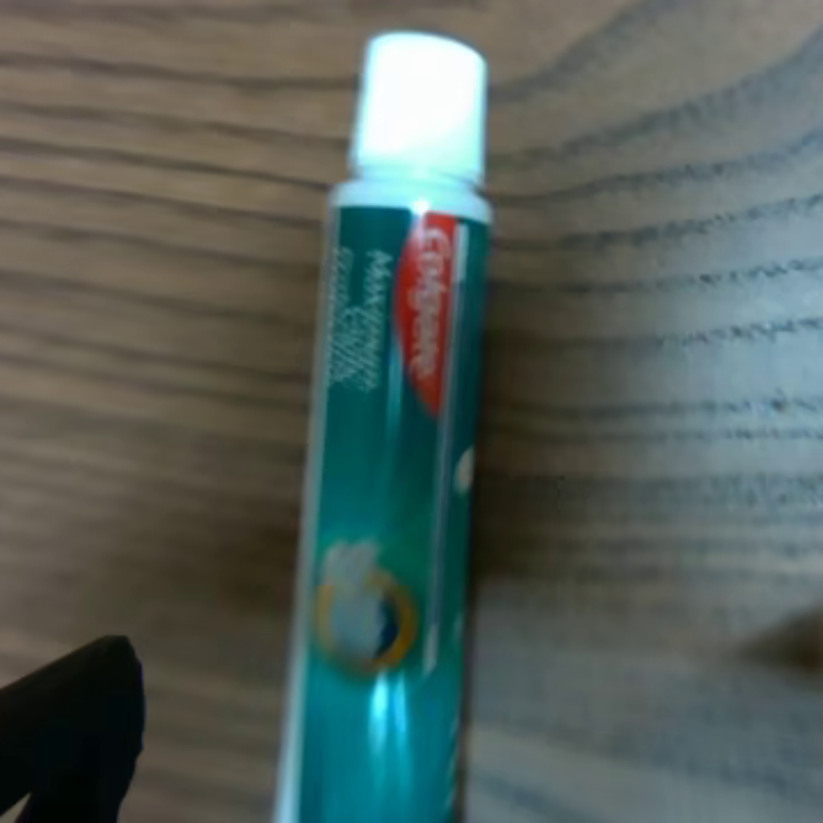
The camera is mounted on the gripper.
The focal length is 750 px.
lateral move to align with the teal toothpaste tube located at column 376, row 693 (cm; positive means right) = -1.8
